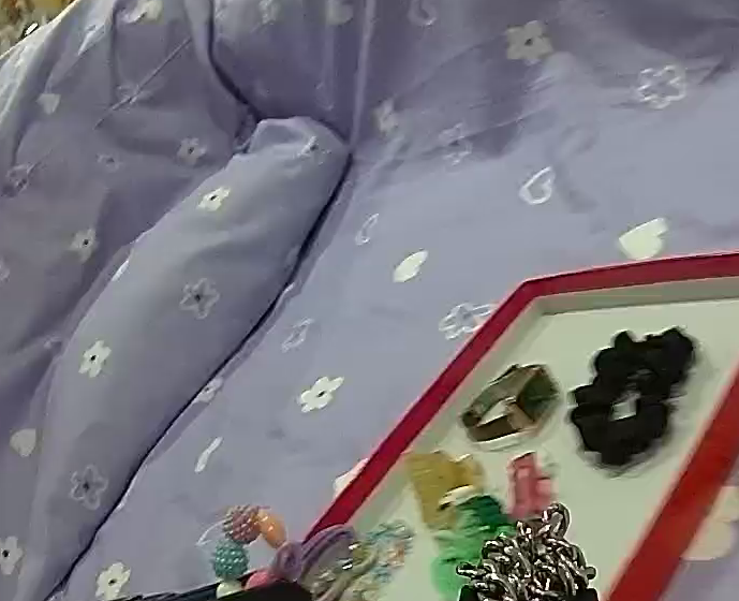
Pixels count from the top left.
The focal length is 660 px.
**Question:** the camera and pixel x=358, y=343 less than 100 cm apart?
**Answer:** yes

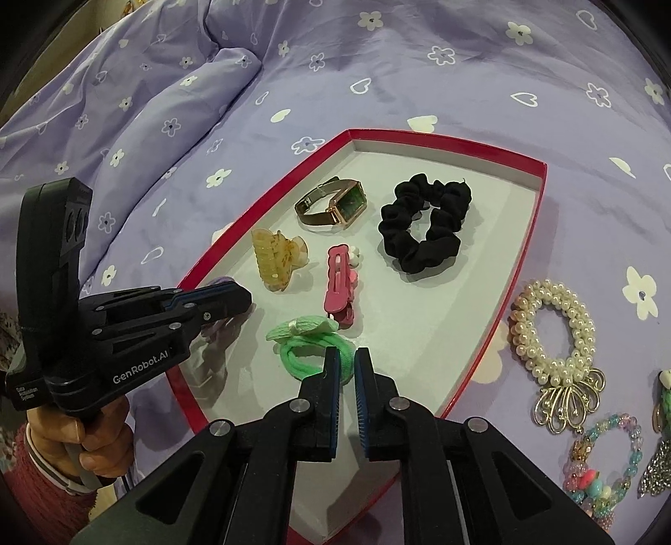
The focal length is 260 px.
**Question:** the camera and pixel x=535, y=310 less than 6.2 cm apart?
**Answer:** no

